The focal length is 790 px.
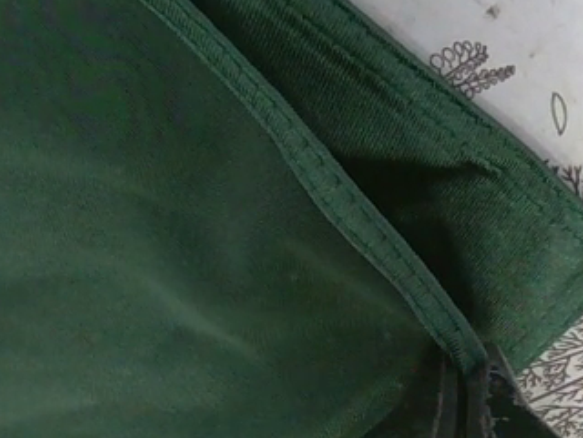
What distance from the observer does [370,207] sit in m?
0.143

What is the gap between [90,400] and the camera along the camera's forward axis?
18.6 cm

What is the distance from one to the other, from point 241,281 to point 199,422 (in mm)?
41

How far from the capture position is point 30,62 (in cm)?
15.0

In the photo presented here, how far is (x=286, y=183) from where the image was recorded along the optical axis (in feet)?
0.482

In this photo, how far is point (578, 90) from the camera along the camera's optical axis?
0.127 m

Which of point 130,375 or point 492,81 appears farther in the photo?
point 130,375

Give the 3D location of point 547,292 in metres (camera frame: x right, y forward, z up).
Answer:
(0.049, 0.145, -0.014)

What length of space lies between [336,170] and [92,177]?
0.046 metres

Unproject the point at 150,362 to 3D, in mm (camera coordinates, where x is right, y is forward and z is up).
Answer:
(-29, 176, -31)

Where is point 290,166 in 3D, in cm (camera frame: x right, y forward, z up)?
(0.0, 14.5, 0.9)

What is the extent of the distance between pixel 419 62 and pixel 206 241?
0.054 meters

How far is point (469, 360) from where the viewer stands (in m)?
0.130

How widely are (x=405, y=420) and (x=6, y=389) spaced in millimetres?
119

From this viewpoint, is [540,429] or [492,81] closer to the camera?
[540,429]

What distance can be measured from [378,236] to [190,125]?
0.038 m

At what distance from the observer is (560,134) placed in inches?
5.18

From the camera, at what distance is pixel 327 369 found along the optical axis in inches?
6.48

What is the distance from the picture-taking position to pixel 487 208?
0.141 meters

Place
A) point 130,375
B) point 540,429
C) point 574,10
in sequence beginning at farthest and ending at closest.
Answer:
point 130,375 → point 574,10 → point 540,429

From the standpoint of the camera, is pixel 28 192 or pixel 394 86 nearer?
pixel 394 86

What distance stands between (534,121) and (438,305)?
0.124ft

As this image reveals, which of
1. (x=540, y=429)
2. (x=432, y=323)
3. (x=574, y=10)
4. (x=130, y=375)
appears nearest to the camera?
(x=540, y=429)
